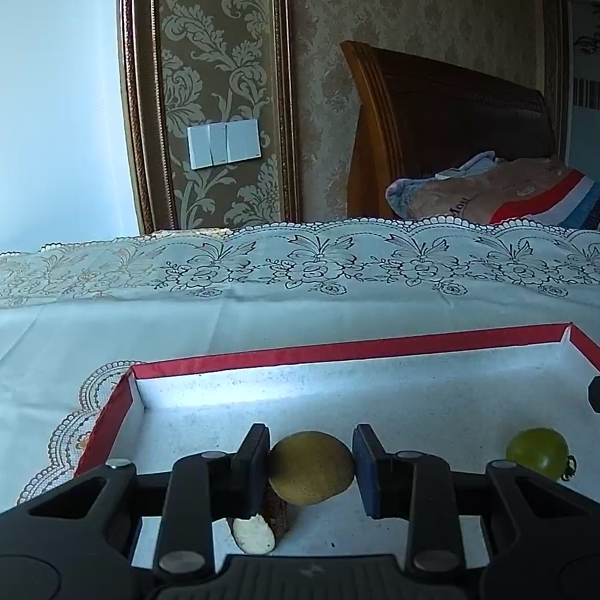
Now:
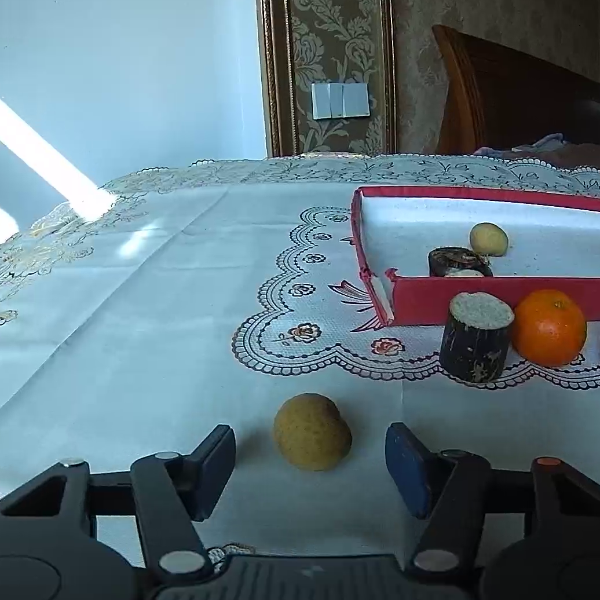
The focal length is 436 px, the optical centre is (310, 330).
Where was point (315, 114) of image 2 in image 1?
[193, 164]
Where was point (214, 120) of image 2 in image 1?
[76, 183]
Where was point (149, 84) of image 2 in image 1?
[2, 149]
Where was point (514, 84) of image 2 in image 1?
[438, 101]
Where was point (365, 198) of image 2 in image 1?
[139, 382]
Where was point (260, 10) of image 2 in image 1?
[121, 46]
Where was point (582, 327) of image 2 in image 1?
out of view
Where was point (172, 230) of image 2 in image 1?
out of view
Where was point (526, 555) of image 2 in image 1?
on the gripper
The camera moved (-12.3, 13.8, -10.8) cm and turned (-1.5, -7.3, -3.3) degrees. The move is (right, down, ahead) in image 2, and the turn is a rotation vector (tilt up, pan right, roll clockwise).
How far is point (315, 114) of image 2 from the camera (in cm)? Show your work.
In image 1: (193, 164)
Lens distortion: too large to triangulate
Depth ≈ 92.9 cm
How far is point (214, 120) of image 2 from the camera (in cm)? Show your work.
In image 1: (76, 183)
Lens distortion: too large to triangulate
Depth ≈ 85.5 cm
